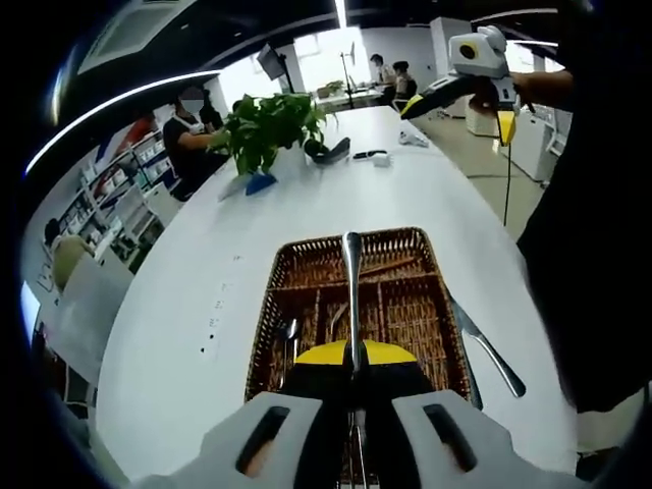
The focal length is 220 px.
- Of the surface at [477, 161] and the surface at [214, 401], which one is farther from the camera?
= surface at [477, 161]
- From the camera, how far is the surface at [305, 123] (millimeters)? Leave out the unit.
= 509
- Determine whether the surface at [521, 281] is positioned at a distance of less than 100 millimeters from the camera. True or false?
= False
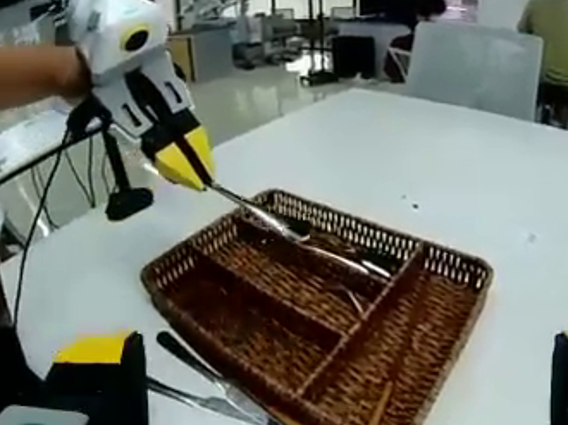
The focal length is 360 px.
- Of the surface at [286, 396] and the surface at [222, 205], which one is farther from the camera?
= surface at [222, 205]
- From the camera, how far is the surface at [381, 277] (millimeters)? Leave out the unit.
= 441
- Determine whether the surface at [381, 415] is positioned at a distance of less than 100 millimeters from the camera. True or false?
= False
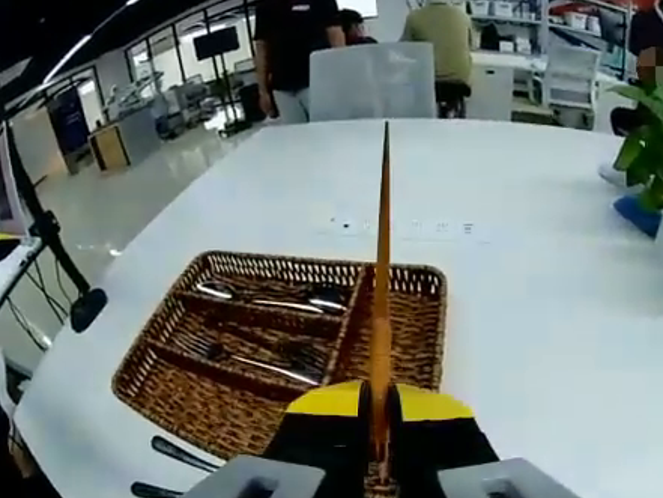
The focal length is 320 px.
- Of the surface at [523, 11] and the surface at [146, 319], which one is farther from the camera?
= surface at [523, 11]
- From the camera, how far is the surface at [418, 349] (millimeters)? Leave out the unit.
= 322
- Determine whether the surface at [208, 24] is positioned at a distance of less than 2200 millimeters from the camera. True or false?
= False
